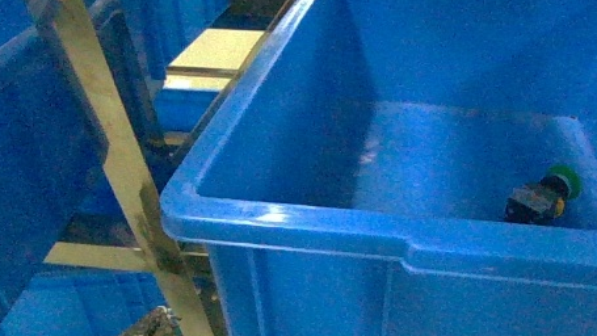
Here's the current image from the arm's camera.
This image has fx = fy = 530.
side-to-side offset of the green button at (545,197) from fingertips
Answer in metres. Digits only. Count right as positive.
0.171
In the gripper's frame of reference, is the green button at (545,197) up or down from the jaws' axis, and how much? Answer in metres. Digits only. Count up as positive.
-0.163
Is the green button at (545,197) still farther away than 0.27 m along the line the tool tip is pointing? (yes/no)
yes
